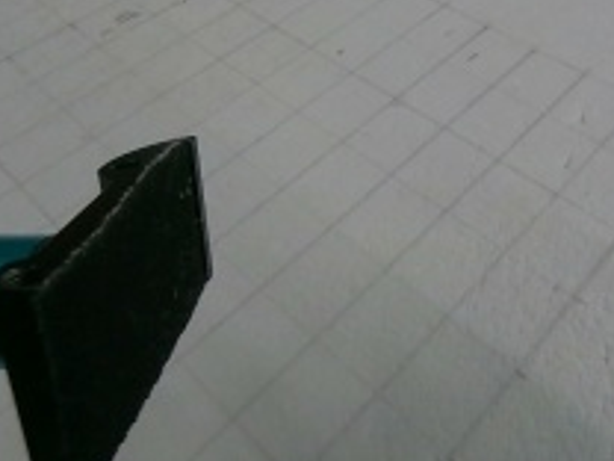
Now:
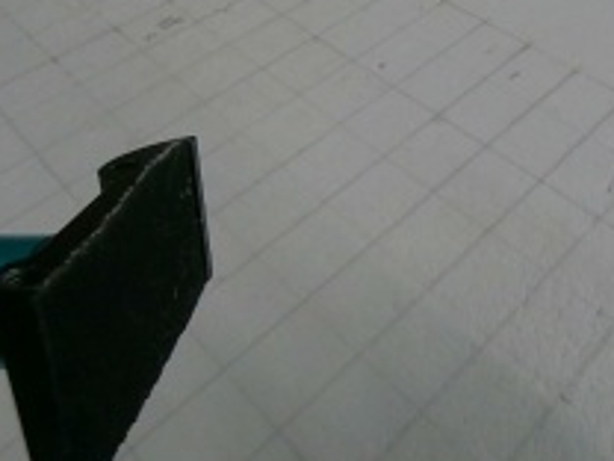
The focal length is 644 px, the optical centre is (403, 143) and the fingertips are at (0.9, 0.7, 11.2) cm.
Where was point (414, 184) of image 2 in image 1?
[372, 168]
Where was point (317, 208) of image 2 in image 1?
[274, 195]
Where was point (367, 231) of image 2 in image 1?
[324, 216]
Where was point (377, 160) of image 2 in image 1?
[335, 146]
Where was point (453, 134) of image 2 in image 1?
[410, 117]
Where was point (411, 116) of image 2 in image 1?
[369, 101]
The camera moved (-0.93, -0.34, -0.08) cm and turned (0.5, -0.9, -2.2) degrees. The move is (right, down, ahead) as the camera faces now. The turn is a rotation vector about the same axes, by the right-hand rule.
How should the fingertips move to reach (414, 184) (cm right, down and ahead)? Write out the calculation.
Same point in image 1: (372, 168)
Lens distortion: small
Without the rotation = (372, 168) rotated by (-0.5, 0.9, 2.2) degrees = (381, 173)
Parallax in x = 381 - 414 = -33 px
Pixels from centre = 381 - 403 = -22 px
Depth = (focal length × move right - pixels from centre × move ahead) / parallax = (644 × (-0.93) - (-22) × (-0.08)) / (-33) = (-598.92 - 1.76) / (-33) = -600.68 / (-33) = 18.2 cm
Right of the camera = (x - centre x) × depth / focal length = (414 - 403) × 18.2 / 644 = 0.3 cm
Down from the camera = (y - centre y) × depth / focal length = (184 - 143) × 18.2 / 644 = 1.2 cm
From the fingertips = (right, down, depth) - fingertips = (0.3, 1.2, 18.2) - (0.9, 0.7, 11.2) = (-0.6, 0.5, 7.0) cm
Is that point where the fingertips would close? no
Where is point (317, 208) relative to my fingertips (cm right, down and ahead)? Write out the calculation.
Same point in image 1: (274, 195)
Lens distortion: small
Without the rotation = (274, 195) rotated by (-0.5, 0.9, 2.2) degrees = (282, 196)
Parallax in x = 282 - 317 = -35 px
Pixels from centre = 282 - 403 = -121 px
Depth = (focal length × move right - pixels from centre × move ahead) / parallax = (644 × (-0.93) - (-121) × (-0.08)) / (-35) = (-598.92 - 9.68) / (-35) = -608.6 / (-35) = 17.4 cm
Right of the camera = (x - centre x) × depth / focal length = (317 - 403) × 17.4 / 644 = -2.3 cm
Down from the camera = (y - centre y) × depth / focal length = (208 - 143) × 17.4 / 644 = 1.8 cm
From the fingertips = (right, down, depth) - fingertips = (-2.3, 1.8, 17.4) - (0.9, 0.7, 11.2) = (-3.2, 1.1, 6.2) cm
Is that point where the fingertips would close? no
